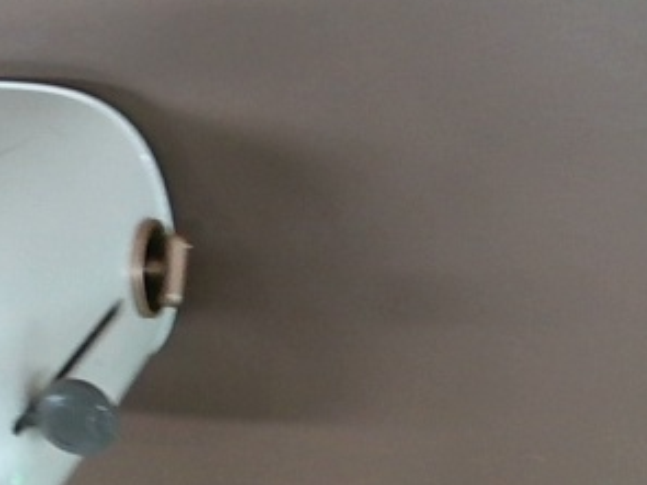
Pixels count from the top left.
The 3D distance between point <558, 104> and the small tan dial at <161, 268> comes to 6 inches.
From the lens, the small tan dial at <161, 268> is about 13 inches away.
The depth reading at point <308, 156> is 13 inches.
